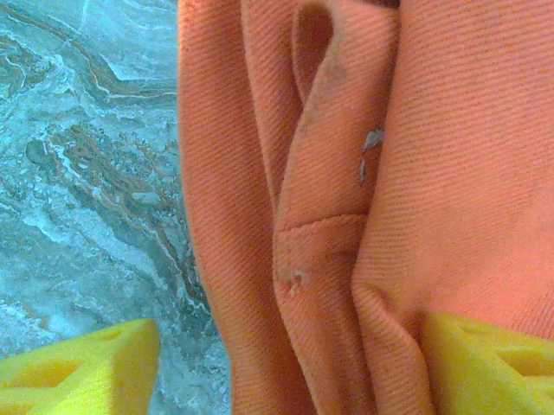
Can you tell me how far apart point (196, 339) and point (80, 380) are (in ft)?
0.50

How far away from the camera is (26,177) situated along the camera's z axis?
19.1 cm

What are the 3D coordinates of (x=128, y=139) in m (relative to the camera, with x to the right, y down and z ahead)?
(-0.098, -0.044, 0.217)

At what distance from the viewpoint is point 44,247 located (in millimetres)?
187

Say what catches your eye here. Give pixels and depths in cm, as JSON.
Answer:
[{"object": "bare table", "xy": [86, 174], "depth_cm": 20.4}]

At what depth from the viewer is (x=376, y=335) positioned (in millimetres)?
81

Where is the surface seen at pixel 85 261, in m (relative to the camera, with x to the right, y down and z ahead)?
(-0.112, 0.031, 0.193)

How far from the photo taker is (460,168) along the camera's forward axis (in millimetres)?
70

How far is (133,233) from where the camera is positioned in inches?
8.10

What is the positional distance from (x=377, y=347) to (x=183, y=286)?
0.15m

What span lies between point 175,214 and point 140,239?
0.084ft

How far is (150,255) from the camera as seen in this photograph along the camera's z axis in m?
0.21

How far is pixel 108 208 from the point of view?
20.4cm

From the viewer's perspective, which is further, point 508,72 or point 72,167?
point 72,167

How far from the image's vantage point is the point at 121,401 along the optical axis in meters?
0.07

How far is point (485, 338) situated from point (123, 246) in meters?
0.19

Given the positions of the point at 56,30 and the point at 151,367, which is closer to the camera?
the point at 151,367

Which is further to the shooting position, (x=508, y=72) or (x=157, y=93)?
(x=157, y=93)
